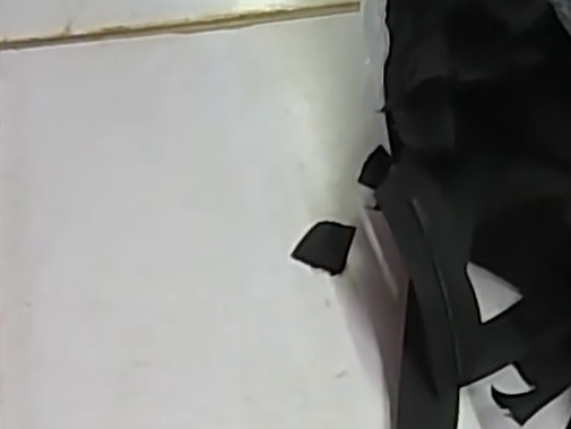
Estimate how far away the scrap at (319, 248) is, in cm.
40.0
